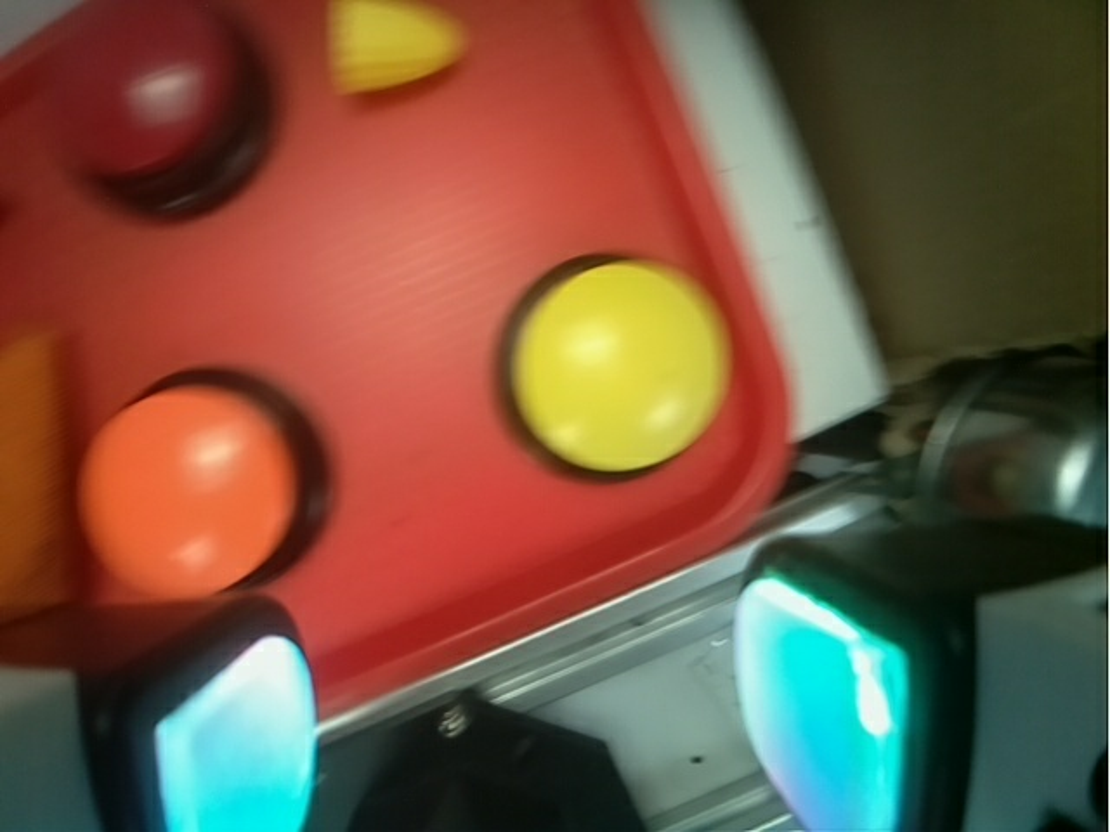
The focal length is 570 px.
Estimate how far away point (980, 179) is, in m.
0.175
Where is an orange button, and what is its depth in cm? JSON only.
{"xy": [186, 489], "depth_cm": 18.3}
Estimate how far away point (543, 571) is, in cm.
22.5
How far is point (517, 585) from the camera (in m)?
0.223
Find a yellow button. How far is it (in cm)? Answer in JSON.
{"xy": [618, 382], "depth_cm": 18.8}
